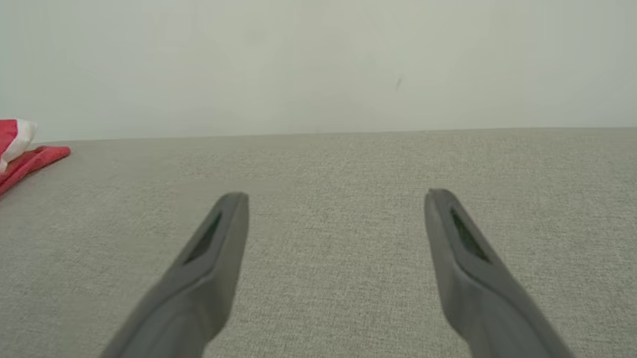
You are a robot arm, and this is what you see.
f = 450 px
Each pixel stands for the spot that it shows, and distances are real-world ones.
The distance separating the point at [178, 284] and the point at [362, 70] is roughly 21in.
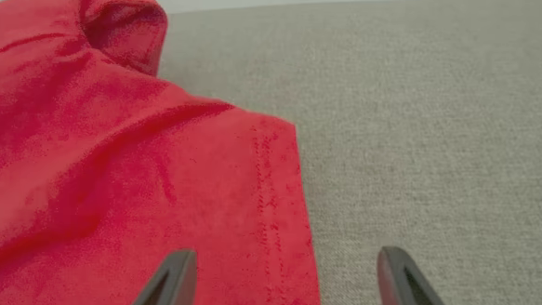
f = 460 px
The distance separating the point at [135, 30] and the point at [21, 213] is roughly 4in.
